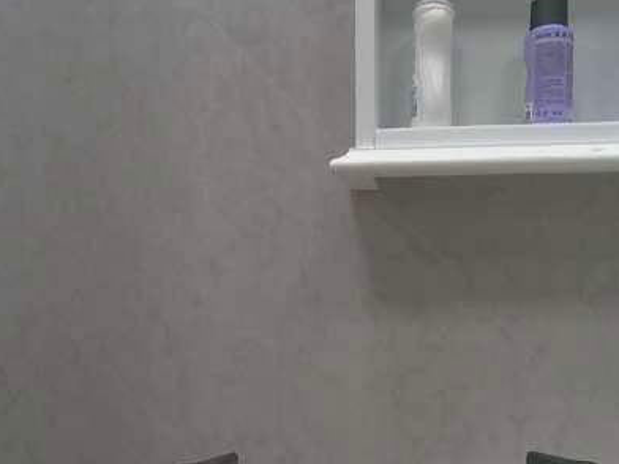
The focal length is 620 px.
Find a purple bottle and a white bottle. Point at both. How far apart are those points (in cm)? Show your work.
Purple bottle: pixel (550, 37), depth ≈ 55.5 cm
White bottle: pixel (435, 13), depth ≈ 56.4 cm
Offset in the image plane ≈ 10.5 cm
Depth offset = 56.4 - 55.5 = 0.9 cm
Total distance = √(offset in the image plane² + depth offset²) = √(10.5² + 0.9²) = 10.5 cm
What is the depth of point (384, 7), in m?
0.638
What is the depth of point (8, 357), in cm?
72.4
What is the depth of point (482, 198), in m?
0.640
